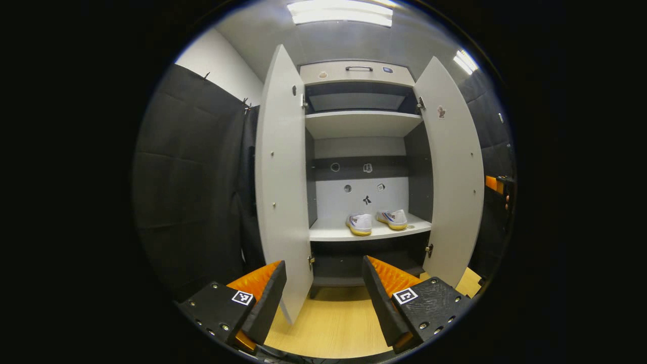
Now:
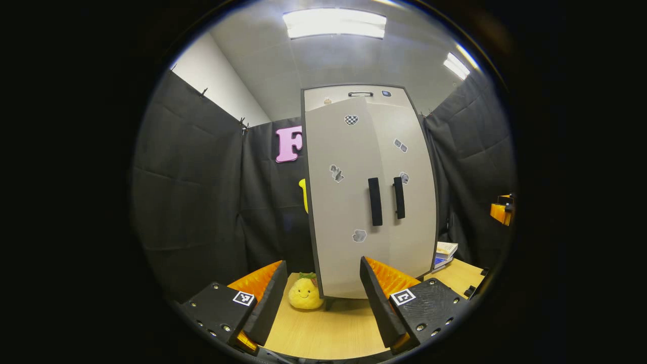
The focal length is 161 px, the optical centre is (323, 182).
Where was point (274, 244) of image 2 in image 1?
hidden
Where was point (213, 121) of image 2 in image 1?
[213, 101]
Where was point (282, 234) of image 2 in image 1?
hidden
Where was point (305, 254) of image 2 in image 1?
hidden
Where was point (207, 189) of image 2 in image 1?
[204, 166]
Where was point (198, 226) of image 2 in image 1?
[194, 203]
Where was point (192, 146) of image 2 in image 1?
[191, 125]
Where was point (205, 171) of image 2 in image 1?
[203, 149]
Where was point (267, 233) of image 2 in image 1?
hidden
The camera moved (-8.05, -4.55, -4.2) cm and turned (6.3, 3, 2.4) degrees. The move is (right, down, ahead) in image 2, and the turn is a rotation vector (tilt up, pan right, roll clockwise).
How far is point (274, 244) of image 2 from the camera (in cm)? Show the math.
Match in image 1: hidden, so can't triangulate
Depth by eye ≈ 122.5 cm
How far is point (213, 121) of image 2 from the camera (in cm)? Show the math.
Match in image 1: (213, 101)
Lens distortion: too large to triangulate
Depth by eye ≈ 100.1 cm
